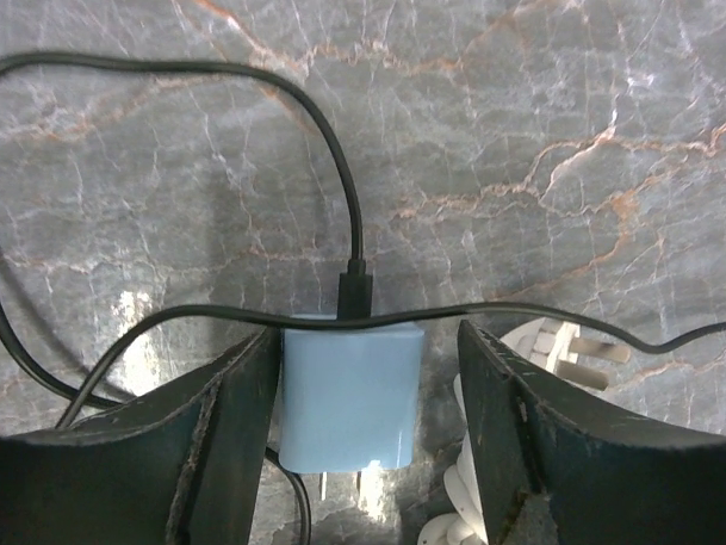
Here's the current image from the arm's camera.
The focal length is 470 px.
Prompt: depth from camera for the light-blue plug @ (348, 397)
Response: 13.4 cm

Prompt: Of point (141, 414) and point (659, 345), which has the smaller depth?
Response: point (141, 414)

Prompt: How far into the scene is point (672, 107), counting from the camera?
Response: 17.7 cm

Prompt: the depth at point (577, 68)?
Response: 16.7 cm

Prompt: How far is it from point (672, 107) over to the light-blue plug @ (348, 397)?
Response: 16.5 cm

